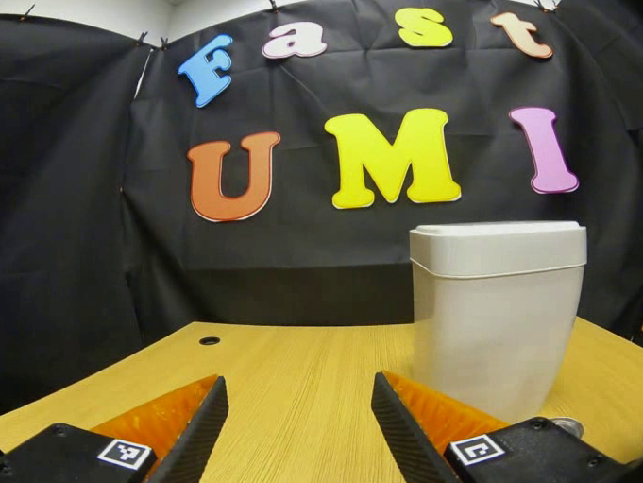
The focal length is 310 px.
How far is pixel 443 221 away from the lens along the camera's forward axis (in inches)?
27.64

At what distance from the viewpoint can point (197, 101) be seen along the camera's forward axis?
0.815m

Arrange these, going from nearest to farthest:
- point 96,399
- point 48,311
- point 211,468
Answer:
point 211,468, point 96,399, point 48,311

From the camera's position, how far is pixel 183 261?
0.782m

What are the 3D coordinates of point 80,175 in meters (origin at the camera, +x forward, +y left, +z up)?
(0.649, 0.686, 0.229)

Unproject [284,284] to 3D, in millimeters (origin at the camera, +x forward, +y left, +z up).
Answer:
(767, 95, -127)

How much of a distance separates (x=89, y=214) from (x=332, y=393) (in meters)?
0.817

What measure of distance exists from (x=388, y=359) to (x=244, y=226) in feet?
1.722

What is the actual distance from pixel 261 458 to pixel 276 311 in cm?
53.9

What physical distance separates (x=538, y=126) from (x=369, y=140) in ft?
1.652

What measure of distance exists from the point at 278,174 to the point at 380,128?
1.018 ft

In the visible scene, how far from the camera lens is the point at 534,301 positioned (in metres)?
0.238

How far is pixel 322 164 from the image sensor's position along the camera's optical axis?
77.1 centimetres

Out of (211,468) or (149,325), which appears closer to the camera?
(211,468)

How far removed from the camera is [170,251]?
0.782 metres

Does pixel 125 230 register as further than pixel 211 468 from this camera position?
Yes

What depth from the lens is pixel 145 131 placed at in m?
0.802

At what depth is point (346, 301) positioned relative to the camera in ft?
2.455

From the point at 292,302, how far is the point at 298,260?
128 millimetres

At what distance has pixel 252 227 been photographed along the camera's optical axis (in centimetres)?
78.8

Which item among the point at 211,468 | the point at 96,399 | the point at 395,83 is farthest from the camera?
the point at 395,83

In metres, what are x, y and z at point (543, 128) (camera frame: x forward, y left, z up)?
(0.622, -0.627, 0.367)

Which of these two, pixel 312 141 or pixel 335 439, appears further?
pixel 312 141
